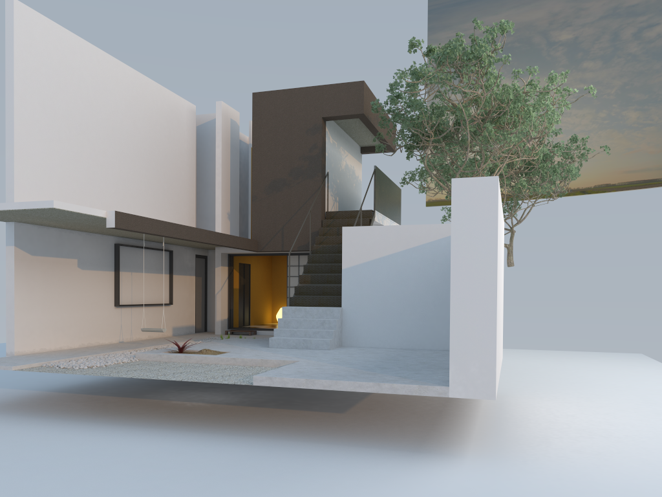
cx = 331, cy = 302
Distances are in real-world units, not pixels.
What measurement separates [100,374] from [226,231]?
24.1ft

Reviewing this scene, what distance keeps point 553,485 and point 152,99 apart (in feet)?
37.7

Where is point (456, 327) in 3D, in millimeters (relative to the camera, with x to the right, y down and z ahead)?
(1347, 272, 6145)

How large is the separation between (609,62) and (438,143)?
1334 cm

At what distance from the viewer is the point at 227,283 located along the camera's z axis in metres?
14.6

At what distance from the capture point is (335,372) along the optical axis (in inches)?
285

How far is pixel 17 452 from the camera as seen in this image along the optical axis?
624cm

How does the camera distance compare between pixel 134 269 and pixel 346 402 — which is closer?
pixel 346 402

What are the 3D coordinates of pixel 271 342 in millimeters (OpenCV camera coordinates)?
(-1073, 727, 10349)

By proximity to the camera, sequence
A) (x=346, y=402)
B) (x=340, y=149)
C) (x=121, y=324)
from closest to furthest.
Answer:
1. (x=346, y=402)
2. (x=121, y=324)
3. (x=340, y=149)

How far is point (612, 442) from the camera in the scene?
6.83 m

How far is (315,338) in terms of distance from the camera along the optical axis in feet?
33.5

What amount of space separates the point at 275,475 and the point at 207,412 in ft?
10.3

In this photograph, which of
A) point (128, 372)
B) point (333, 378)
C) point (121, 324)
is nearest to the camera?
point (333, 378)

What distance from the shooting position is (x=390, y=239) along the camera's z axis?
1044cm

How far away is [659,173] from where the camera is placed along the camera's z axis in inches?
777

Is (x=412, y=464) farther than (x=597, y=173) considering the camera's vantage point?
No

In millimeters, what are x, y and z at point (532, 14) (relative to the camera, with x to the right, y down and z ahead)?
(7926, -11322, 22464)

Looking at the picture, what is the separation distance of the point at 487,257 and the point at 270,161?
850 centimetres

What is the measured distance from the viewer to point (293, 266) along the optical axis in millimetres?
14138

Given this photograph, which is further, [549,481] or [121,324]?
[121,324]

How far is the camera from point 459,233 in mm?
6120

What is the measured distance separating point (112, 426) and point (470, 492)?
476 cm
